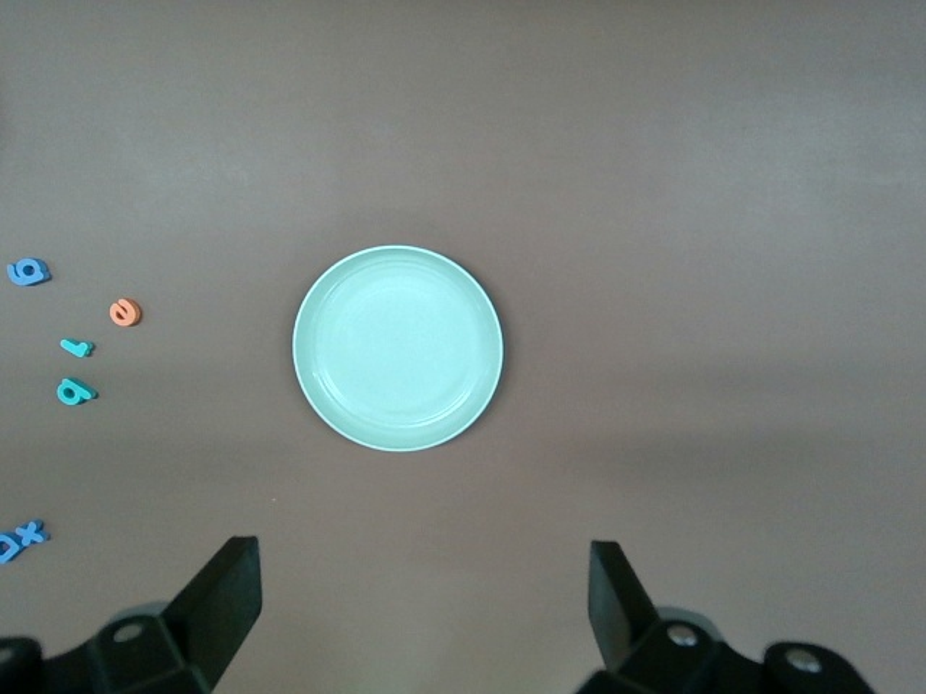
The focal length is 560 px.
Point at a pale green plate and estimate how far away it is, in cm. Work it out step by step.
Position in the image: (400, 347)
Edge pixels: (292, 349), (504, 349)
Apparent size = 504 - 292 = 212 px
Actual size ~ 20.1 cm
Distance = focal length * actual size / apparent size = 560 * 20.1 / 212 = 53.1 cm
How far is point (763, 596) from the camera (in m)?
0.594
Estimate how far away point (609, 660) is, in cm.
13.0
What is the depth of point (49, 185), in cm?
53.1
